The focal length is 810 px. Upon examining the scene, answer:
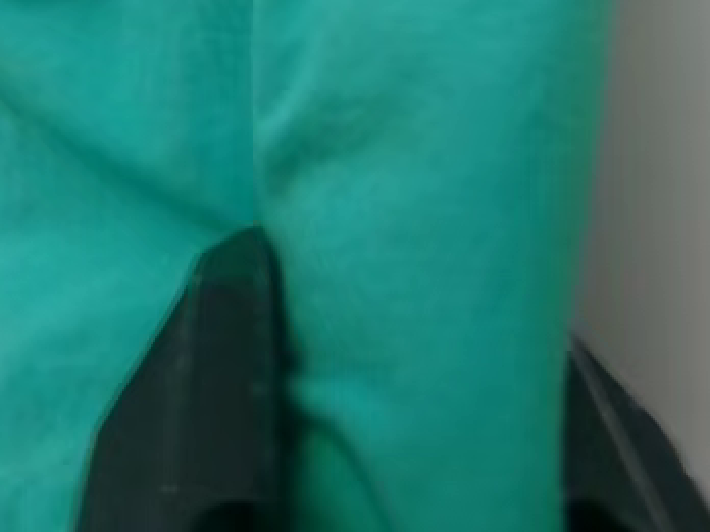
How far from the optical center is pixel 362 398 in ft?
0.22

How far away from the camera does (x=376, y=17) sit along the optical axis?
71 mm

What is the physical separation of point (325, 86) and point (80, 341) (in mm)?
43

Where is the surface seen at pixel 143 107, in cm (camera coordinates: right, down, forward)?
(-2.7, -2.0, 9.9)

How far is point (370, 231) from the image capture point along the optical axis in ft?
0.23

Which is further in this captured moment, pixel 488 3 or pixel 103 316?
pixel 103 316

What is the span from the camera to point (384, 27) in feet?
0.23

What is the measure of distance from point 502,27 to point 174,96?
4.6cm

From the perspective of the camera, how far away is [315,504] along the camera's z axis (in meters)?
0.07

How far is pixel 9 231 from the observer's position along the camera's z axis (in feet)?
0.36

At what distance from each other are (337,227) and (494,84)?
0.02 m

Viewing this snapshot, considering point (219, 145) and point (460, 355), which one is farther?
point (219, 145)

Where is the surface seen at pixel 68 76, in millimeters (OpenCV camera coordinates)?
(-39, -26, 103)

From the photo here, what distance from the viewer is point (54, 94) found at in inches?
4.08

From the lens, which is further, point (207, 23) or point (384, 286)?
point (207, 23)

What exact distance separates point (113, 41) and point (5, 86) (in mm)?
19

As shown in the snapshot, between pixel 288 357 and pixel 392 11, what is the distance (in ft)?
0.10

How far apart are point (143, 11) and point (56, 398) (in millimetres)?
51

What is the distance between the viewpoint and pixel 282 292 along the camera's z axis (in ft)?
0.24

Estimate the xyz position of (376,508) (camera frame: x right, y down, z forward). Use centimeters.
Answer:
(0.2, 2.0, 6.8)

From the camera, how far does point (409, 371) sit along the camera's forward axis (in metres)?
0.07
